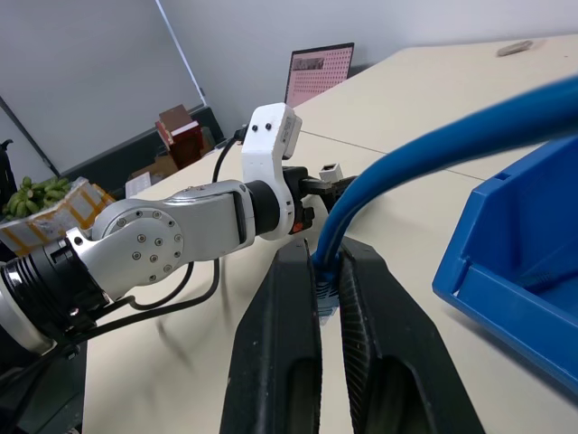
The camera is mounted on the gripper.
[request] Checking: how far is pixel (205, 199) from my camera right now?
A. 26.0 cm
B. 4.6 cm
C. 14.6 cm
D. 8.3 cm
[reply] A
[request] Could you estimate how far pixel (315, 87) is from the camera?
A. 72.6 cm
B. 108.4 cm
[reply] B
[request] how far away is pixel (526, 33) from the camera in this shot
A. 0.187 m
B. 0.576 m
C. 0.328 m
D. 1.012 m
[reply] B
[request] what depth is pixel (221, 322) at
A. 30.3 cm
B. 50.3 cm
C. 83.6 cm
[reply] A
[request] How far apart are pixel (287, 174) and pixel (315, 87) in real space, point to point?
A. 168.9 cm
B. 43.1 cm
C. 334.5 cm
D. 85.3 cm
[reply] D
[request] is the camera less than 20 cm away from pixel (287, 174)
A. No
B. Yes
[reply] A
